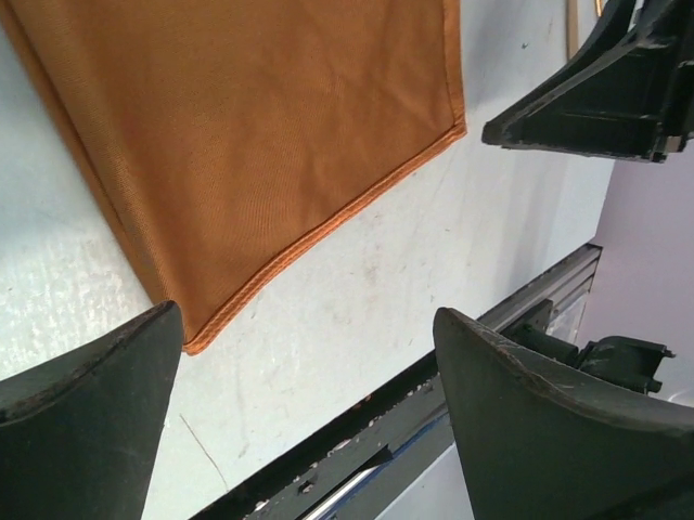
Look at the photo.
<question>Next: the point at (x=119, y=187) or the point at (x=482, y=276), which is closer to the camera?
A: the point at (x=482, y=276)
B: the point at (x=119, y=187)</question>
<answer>B</answer>
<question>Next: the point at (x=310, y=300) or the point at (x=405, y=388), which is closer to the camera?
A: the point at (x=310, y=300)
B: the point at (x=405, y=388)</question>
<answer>A</answer>
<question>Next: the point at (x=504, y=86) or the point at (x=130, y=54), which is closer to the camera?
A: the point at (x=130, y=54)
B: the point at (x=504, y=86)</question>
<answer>A</answer>
